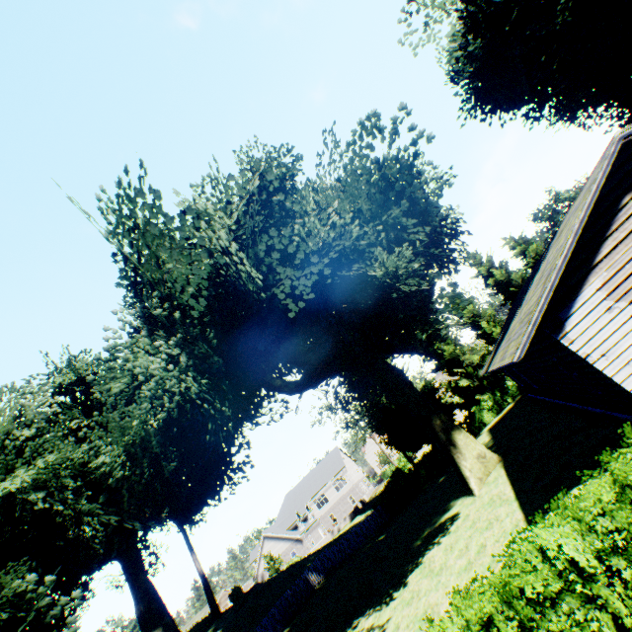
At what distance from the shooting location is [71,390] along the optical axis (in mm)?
32844

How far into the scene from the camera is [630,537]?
4348mm

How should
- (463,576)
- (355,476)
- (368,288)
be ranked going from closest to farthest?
(463,576) < (368,288) < (355,476)

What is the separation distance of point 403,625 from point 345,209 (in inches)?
606

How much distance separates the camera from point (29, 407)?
24.3 m

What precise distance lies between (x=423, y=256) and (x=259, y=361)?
11.3m

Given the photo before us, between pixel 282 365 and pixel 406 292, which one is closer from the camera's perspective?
pixel 406 292

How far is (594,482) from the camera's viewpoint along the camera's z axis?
15.9 ft

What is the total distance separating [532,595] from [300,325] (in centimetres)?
1185

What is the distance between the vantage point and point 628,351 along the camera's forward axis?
809 centimetres

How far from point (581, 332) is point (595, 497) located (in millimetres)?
5632

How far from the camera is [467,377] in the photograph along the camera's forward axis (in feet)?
108

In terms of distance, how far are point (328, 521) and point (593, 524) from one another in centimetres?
6657

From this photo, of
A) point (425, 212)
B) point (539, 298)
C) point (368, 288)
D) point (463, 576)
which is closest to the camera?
point (539, 298)

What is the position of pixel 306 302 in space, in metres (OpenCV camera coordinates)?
(-0.51, -0.73, 17.28)

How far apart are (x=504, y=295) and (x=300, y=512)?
51.6 meters

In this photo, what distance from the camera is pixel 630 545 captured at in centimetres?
425

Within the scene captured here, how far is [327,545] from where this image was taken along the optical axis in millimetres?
36875

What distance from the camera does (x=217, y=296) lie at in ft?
45.2

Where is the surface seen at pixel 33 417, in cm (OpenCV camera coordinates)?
(-2147, 768, 2398)

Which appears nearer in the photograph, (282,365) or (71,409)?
(282,365)

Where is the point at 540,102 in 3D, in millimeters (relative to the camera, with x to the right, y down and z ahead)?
(17051, -16227, 23984)

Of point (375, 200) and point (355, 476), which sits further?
point (355, 476)
